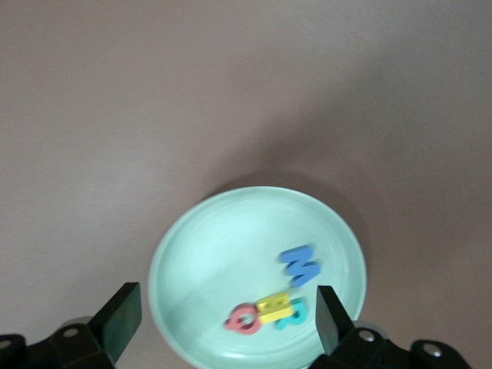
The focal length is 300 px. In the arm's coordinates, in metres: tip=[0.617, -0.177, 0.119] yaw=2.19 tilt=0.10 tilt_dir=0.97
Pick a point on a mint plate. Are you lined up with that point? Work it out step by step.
Mint plate: pixel (184, 254)
Where the gripper would land: (233, 231)
Offset right in the picture ≈ -0.047 m
Offset up in the picture ≈ -0.021 m
Picture right, in the arm's axes = (cos(yaw), sin(yaw)) = (cos(2.19), sin(2.19)) = (-0.580, 0.814)
Picture up, in the arm's axes = (-sin(yaw), cos(yaw)) = (-0.814, -0.580)
Move = offset right * picture right + offset up * picture up = -0.047 * (-0.580, 0.814) + (-0.021) * (-0.814, -0.580) = (0.044, -0.026) m
Goal = tip + move = (0.617, -0.177) + (0.044, -0.026) = (0.661, -0.203) m
Length of the move = sqrt(0.044^2 + (-0.026)^2) = 0.051 m
Lined up (within 0.02 m)? 0.051 >= 0.02, so no
